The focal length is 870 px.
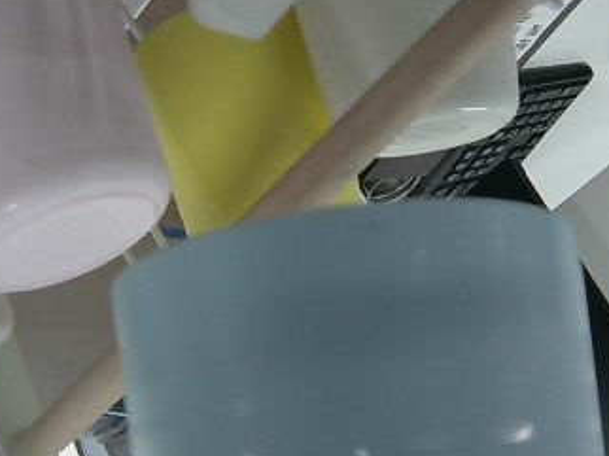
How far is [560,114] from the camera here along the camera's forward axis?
0.921 meters

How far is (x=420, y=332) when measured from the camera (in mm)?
102

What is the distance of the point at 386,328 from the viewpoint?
101 millimetres

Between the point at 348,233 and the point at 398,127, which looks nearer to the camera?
the point at 348,233

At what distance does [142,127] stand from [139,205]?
0.019 metres

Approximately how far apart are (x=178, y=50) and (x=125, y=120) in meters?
0.083

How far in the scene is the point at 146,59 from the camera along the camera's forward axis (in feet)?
0.948

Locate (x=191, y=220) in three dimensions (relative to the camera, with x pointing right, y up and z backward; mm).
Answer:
(-37, 3, -285)

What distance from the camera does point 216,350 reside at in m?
0.106

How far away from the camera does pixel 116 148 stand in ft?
0.647

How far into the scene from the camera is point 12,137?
187 mm

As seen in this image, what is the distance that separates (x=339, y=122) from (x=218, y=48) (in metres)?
0.076

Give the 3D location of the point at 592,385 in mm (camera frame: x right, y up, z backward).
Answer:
(40, -22, -124)

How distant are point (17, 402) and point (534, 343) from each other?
0.745 feet

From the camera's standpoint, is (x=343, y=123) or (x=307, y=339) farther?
(x=343, y=123)

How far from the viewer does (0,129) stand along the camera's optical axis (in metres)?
0.187

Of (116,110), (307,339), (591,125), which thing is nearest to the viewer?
(307,339)

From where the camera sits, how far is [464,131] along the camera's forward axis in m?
0.257

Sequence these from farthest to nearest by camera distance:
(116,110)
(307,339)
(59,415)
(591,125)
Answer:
(591,125) > (59,415) > (116,110) > (307,339)

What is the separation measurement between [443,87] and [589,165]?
3.313ft

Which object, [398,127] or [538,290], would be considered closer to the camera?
[538,290]

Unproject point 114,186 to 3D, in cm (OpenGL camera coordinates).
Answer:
(-4.3, 1.0, -19.9)
